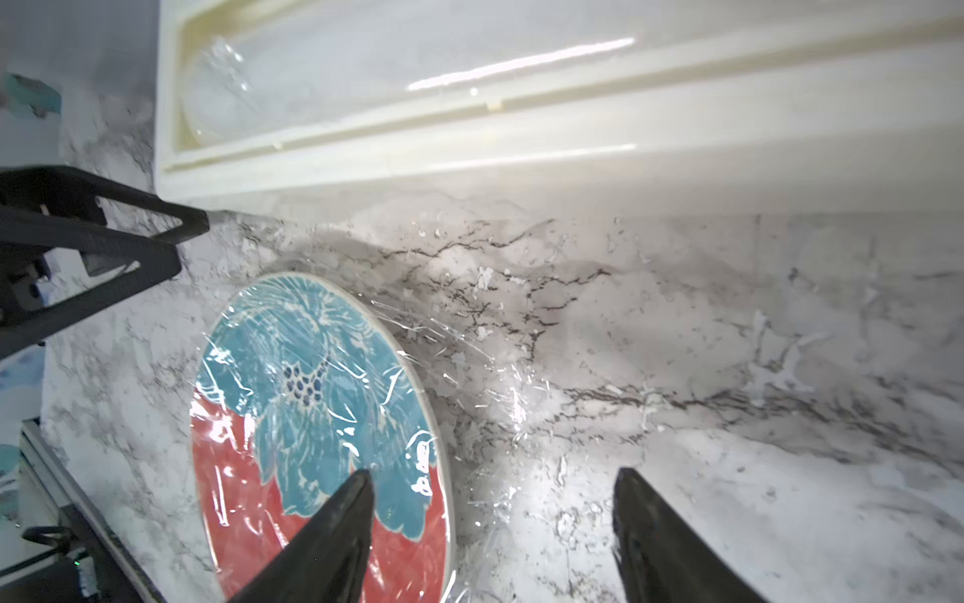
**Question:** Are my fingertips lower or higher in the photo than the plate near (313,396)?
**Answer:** lower

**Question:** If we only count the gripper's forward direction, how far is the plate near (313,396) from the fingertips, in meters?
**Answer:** 0.086 m

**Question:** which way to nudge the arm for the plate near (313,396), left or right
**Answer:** left

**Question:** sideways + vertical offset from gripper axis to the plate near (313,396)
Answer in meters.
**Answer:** left 0.099 m; down 0.045 m

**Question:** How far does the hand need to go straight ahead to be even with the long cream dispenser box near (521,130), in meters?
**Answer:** 0.024 m

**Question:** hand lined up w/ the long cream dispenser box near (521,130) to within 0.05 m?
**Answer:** no

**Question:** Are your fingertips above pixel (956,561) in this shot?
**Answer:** yes

